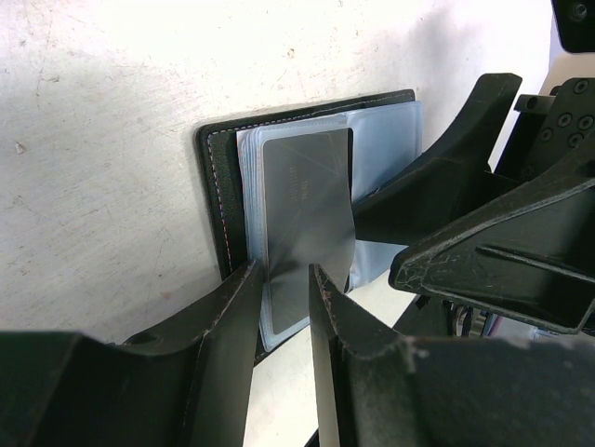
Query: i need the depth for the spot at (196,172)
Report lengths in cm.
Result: 13.0 centimetres
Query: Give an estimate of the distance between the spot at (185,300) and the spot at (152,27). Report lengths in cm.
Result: 9.1 centimetres
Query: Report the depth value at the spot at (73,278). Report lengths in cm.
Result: 10.6 centimetres
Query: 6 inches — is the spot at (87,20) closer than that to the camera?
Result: yes
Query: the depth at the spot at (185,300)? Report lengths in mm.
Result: 135 millimetres
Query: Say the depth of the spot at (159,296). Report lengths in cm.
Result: 12.6 centimetres
